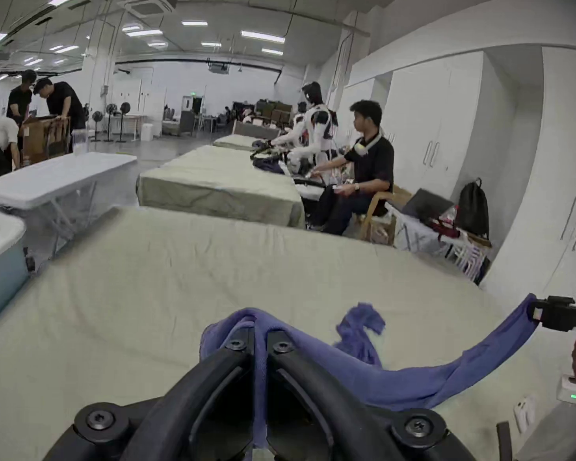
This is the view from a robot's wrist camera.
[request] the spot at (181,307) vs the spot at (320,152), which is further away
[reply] The spot at (320,152)
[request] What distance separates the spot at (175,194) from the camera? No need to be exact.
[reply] Approximately 1.3m
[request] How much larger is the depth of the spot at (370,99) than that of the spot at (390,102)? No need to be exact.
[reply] Approximately 0.6m
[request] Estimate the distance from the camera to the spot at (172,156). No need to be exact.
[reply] Approximately 4.0m
